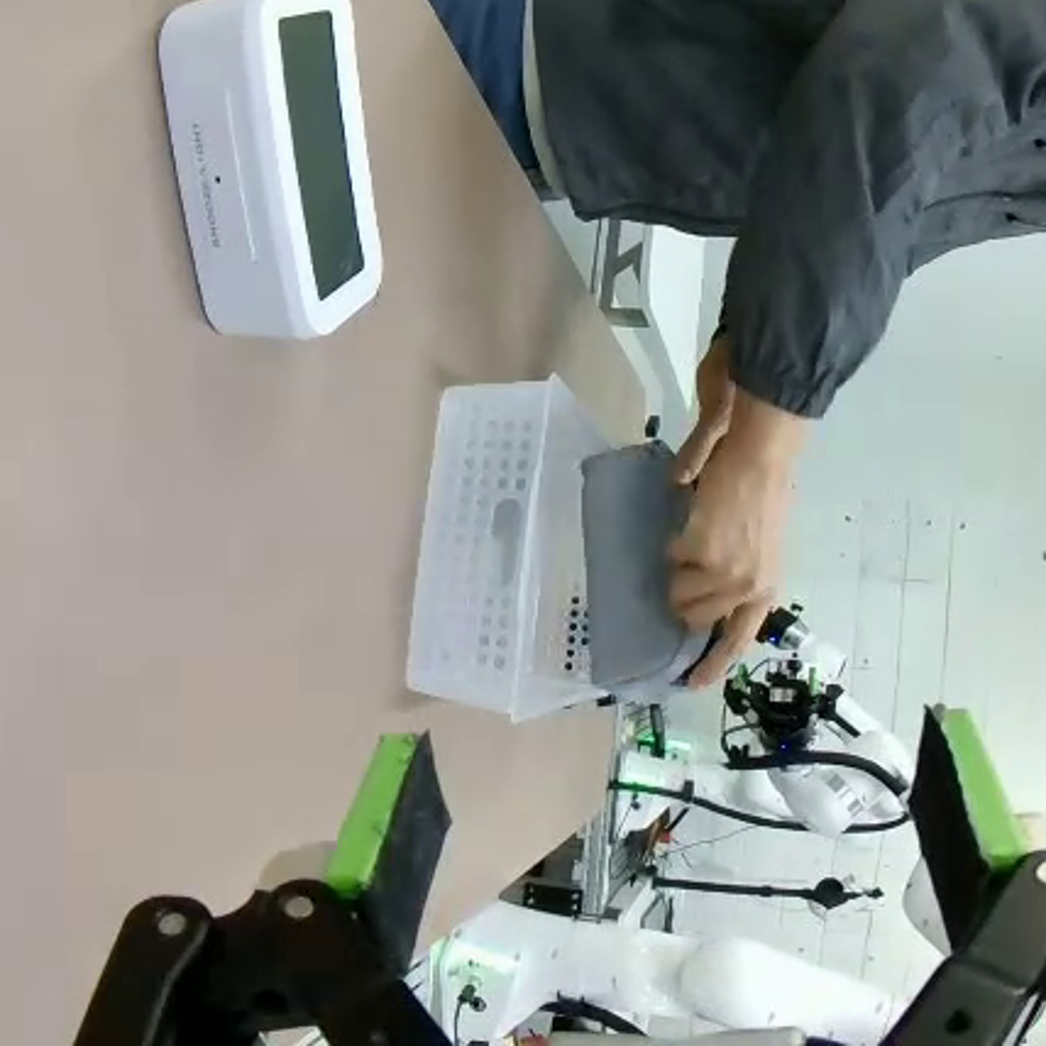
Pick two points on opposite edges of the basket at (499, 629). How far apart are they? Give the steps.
Physical size: about 19.7 cm
Edge pixels: (502, 712), (512, 384)
Size in pixels = sqrt((512 - 502)^2 + (712 - 384)^2) = 328 px
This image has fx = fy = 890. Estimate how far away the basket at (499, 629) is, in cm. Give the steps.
Distance from the camera = focal length * physical size / size in pixels = 890 * 19.7 / 328 = 53.5 cm
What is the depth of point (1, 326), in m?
0.22
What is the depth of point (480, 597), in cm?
52.0
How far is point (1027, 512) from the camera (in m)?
3.13
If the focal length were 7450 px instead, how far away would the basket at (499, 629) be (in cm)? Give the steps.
Distance from the camera = focal length * physical size / size in pixels = 7450 * 19.7 / 328 = 447.5 cm
